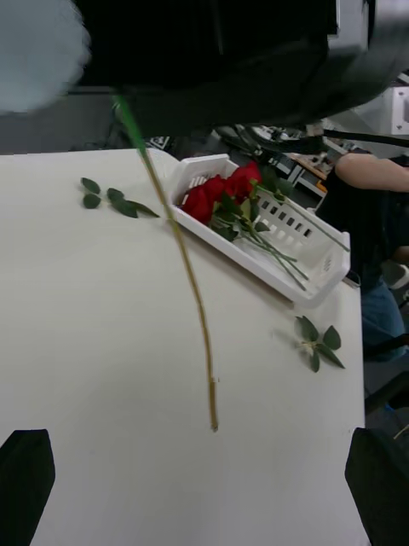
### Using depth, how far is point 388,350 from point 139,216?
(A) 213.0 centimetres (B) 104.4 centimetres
(B)

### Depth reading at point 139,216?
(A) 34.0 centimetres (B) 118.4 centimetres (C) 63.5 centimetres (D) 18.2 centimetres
(C)

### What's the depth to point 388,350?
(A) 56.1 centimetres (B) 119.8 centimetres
(B)

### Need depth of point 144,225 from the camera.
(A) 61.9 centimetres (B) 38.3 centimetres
(A)

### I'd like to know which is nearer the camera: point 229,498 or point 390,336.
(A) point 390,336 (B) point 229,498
(B)

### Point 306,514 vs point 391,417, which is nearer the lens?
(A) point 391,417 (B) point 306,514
(B)

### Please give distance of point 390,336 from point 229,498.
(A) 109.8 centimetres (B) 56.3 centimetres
(A)

